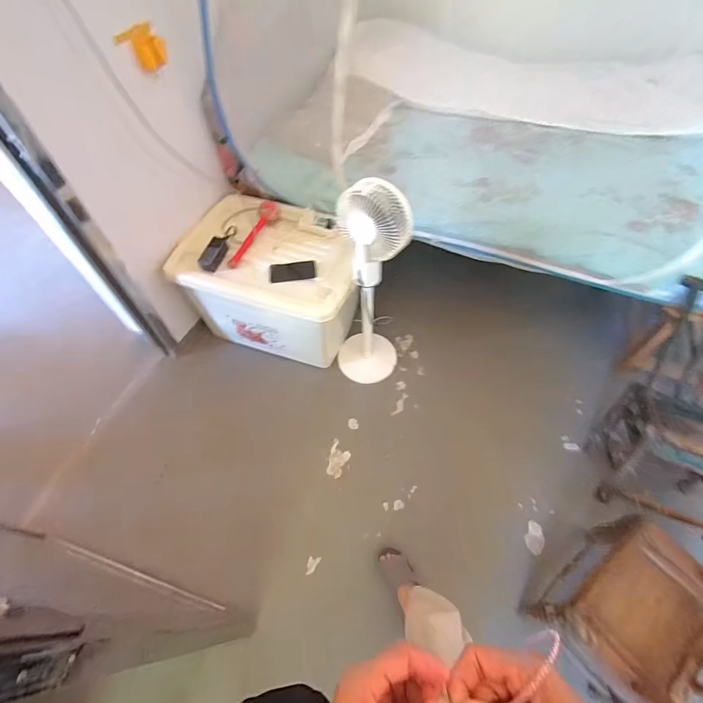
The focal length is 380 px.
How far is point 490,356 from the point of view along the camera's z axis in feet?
5.22

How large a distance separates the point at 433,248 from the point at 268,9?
1.00m

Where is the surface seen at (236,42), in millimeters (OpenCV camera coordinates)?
(-403, -1079, 1320)

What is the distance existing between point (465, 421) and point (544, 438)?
0.28 meters

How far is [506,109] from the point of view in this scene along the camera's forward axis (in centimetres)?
214.9

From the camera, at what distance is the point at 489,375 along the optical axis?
156.2 centimetres

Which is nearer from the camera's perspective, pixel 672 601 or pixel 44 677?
pixel 44 677

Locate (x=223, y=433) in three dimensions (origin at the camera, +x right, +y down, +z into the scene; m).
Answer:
(-0.511, 0.329, 1.507)

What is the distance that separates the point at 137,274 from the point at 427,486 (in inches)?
52.53

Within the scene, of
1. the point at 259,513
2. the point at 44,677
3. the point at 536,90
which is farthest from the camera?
the point at 536,90

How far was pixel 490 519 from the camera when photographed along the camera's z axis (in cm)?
138.8

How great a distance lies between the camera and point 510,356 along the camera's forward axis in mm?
1564

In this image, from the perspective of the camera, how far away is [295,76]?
4.618 feet

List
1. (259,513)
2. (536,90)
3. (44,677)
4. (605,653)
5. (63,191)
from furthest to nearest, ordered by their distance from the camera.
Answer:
(536,90)
(259,513)
(63,191)
(605,653)
(44,677)

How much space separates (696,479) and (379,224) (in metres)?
1.39

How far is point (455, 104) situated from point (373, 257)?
169.7 centimetres

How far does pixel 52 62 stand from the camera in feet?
2.95

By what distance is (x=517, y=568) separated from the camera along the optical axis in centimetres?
129.5

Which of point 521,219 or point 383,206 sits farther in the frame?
point 521,219

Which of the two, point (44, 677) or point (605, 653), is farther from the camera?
point (605, 653)

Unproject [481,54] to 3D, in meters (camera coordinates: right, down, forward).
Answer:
(0.697, -1.586, 2.017)

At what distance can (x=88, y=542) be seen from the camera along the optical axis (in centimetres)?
107.6

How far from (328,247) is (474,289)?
24.87 inches
